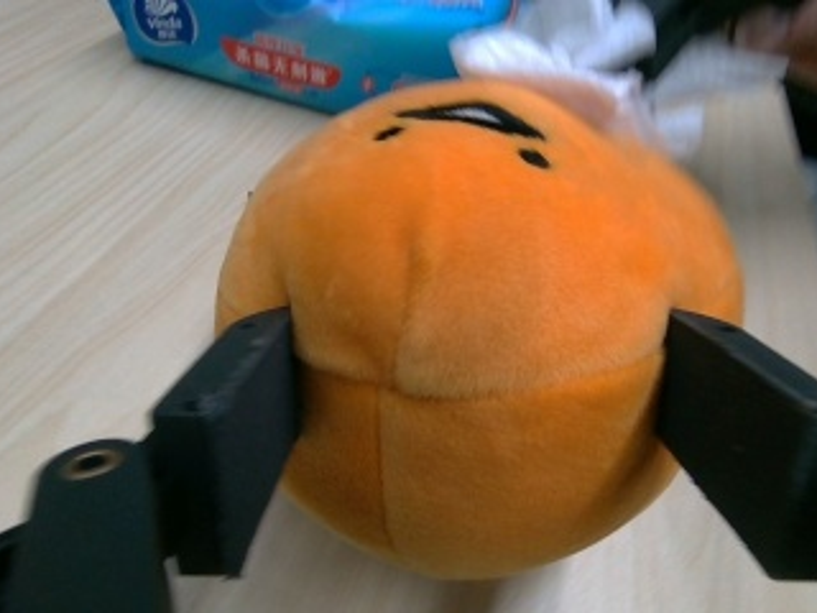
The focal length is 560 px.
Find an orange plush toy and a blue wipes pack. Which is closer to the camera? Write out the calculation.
Orange plush toy: at (478, 241), depth ~ 7.6 cm
Blue wipes pack: at (322, 54), depth ~ 25.7 cm
Comparison: 7.6 < 25.7
Closer to the camera: orange plush toy
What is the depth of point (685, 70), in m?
0.157
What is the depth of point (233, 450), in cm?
6.6
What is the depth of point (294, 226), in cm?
8.7
